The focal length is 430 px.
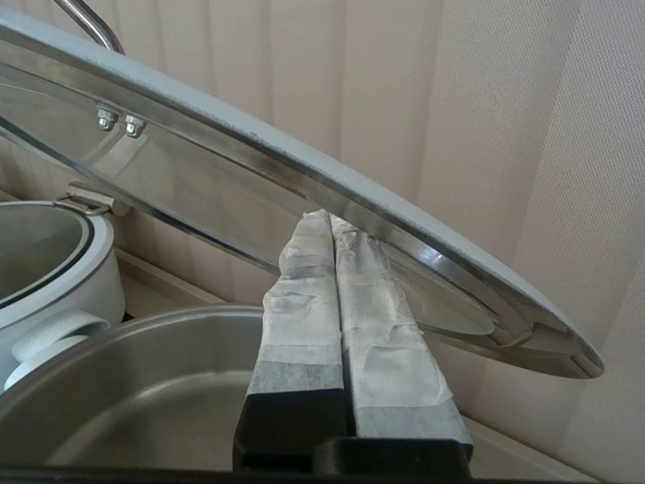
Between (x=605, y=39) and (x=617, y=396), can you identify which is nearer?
(x=605, y=39)

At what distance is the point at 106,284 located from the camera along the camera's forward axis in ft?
1.56

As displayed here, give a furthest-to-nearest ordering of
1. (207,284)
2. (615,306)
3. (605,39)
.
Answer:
1. (207,284)
2. (615,306)
3. (605,39)

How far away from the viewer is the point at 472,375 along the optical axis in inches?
15.42

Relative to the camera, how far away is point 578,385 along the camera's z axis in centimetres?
34.4

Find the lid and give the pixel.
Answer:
[242,155]

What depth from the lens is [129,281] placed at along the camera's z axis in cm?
60.2

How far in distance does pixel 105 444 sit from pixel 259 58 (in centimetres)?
36.8

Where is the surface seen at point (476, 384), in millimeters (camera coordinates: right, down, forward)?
(137, 129, 393)

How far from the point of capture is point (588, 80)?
276 mm

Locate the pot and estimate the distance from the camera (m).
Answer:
(134,390), 0.376 m

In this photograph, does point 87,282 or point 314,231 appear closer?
point 314,231

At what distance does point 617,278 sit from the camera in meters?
0.30

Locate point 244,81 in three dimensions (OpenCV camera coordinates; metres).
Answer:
(-0.079, -0.159, 0.419)

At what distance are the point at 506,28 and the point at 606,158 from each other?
4.21 inches

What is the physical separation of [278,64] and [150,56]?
0.19m

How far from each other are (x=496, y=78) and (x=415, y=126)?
2.61 inches

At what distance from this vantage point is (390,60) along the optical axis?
1.100 ft

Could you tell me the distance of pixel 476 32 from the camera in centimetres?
29.8
